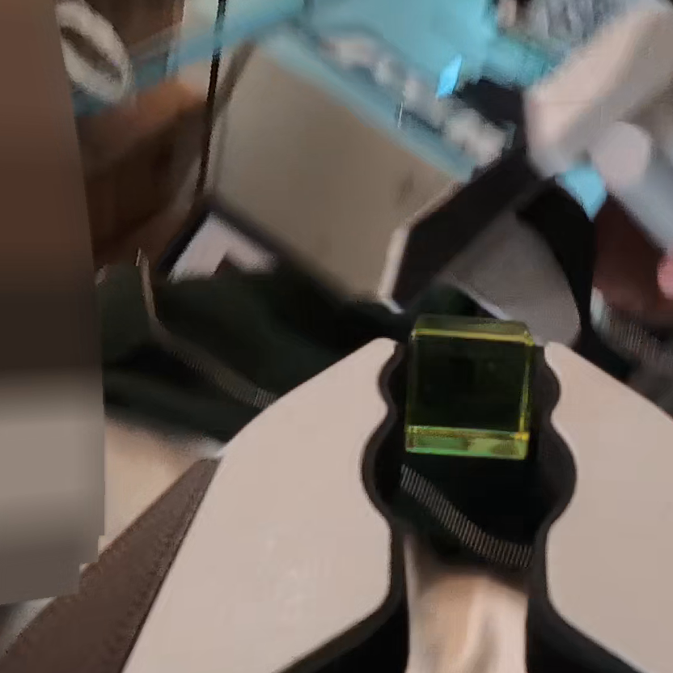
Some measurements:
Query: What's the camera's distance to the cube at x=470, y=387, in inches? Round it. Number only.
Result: 5
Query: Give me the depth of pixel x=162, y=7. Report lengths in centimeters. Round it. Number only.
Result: 454
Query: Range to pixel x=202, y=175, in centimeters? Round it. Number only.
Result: 541
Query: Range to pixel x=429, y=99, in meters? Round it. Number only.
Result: 0.93
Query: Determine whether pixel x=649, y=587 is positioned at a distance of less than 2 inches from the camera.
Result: Nope
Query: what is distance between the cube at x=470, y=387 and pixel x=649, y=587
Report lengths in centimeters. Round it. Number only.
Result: 6
